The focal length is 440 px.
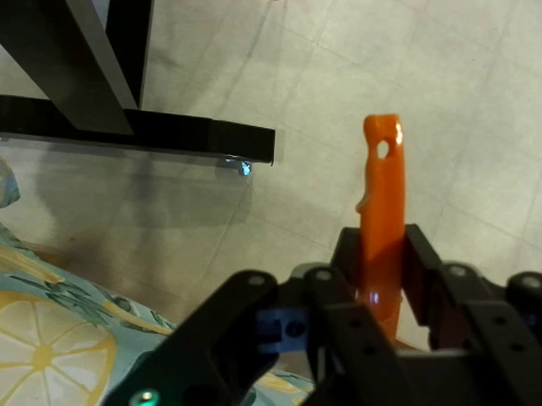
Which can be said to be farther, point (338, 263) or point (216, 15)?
point (216, 15)

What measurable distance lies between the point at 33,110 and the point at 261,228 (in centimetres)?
49.8

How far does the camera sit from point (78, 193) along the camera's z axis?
96.9 centimetres

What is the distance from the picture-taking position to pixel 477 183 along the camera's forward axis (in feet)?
3.603

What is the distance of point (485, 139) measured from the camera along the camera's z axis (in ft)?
3.693

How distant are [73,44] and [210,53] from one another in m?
0.611

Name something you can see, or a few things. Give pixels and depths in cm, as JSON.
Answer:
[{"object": "orange-handled utensil", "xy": [383, 185], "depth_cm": 15.6}]

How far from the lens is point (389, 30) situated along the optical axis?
1153 mm

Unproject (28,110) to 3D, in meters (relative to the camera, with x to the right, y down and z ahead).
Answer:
(-0.432, -0.166, 0.818)

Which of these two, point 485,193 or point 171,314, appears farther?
point 485,193

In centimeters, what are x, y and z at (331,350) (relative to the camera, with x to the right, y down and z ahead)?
(1.3, 3.2, 9.4)

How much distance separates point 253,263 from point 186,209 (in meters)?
0.193

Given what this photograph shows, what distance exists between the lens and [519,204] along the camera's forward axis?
3.619 feet

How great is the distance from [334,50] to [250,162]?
41.8 centimetres

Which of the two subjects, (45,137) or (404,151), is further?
(404,151)

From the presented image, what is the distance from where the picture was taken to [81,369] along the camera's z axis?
0.708ft

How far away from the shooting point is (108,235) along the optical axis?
963 millimetres

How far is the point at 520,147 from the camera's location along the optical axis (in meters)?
1.135
